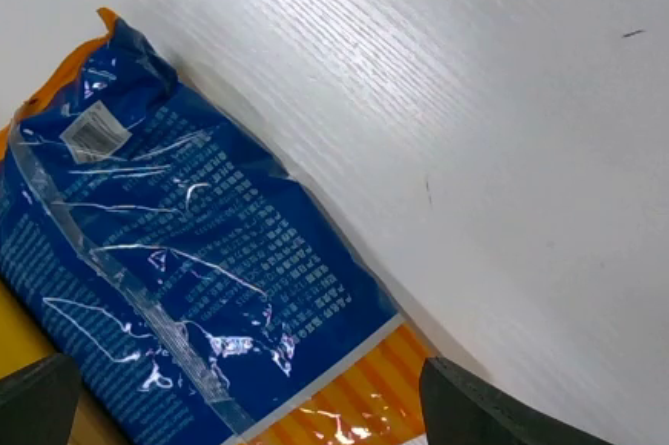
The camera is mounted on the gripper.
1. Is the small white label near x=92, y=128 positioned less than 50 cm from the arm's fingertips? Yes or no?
yes
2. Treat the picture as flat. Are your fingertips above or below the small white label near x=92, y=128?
below
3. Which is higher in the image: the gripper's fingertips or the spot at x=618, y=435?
the gripper's fingertips
